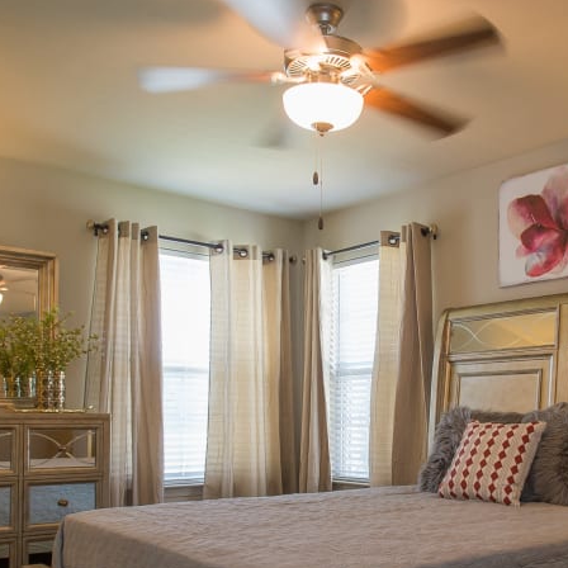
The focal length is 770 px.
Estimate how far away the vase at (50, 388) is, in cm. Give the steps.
Opposite edges: (50, 370), (50, 410)
Physical span: about 22.5 cm
Span in the image = 410 - 370 = 40 px
Depth = focal length * physical span / span in the image = 770 * 22.5 / 40 = 433.1 cm
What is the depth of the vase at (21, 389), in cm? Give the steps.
Opposite edges: (20, 375), (21, 407)
Physical span: about 18.3 cm
Span in the image = sqrt((21 - 20)^2 + (407 - 375)^2) = 32 px
Depth = focal length * physical span / span in the image = 770 * 18.3 / 32 = 440.3 cm
